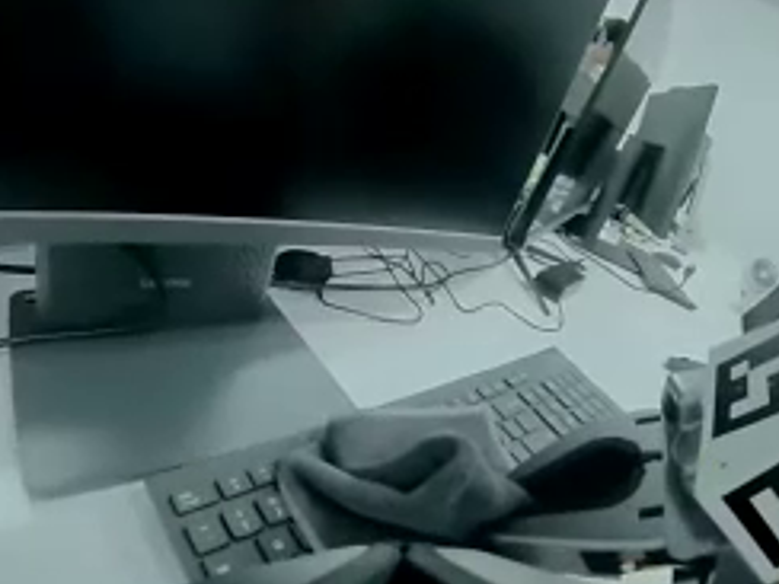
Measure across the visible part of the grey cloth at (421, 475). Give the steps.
Actual size: about 12.1 cm
Edges: (282, 479), (506, 473)
Size in pixels = sqrt((506 - 282)^2 + (479 - 473)^2) = 224 px
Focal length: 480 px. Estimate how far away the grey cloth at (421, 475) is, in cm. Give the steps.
Depth = focal length * actual size / size in pixels = 480 * 12.1 / 224 = 25.9 cm
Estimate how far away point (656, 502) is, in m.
0.199
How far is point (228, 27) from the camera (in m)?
0.200
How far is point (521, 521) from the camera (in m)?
0.236
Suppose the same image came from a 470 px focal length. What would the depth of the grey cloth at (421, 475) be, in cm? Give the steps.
Depth = focal length * actual size / size in pixels = 470 * 12.1 / 224 = 25.4 cm
